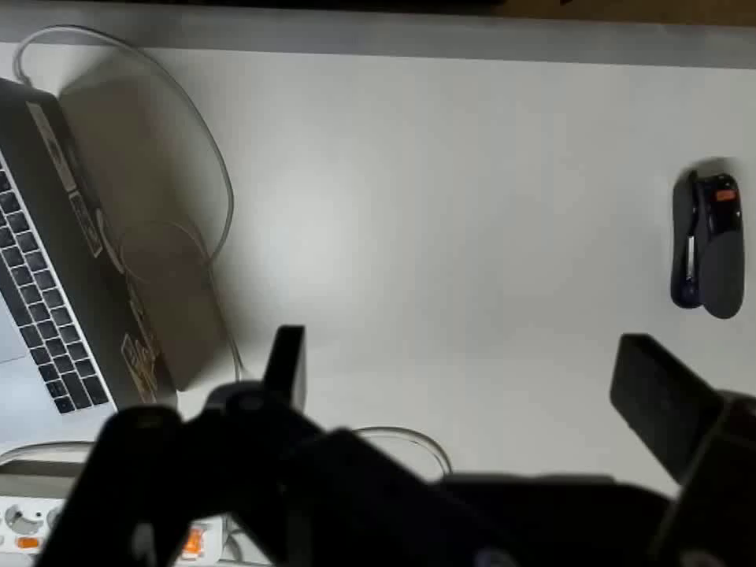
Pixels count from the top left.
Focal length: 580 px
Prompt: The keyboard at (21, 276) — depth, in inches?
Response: The keyboard at (21, 276) sits about 21.4 inches away.

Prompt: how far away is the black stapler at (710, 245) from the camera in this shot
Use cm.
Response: That's 49.9 centimeters.

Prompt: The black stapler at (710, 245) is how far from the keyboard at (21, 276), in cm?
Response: Close to 62.3 centimeters.

